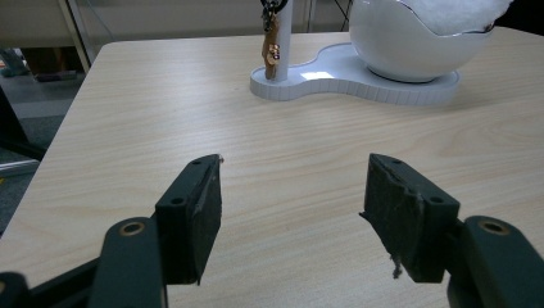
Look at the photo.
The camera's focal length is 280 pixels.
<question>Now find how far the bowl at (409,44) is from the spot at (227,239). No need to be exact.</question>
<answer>23 centimeters</answer>
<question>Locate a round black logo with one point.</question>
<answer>not in this picture</answer>
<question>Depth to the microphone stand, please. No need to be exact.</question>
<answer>microphone stand not found</answer>
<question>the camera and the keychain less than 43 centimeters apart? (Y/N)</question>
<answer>Y</answer>
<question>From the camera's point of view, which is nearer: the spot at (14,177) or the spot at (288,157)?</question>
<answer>the spot at (288,157)</answer>
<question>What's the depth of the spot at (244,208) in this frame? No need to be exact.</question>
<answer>16 centimeters</answer>
